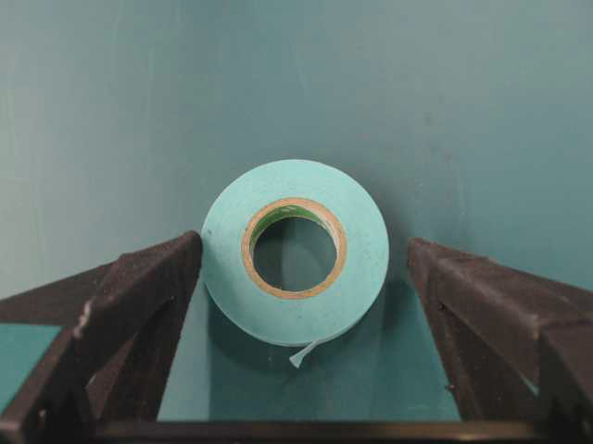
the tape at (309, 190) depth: 6.9in.
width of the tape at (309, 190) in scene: 2.1in.
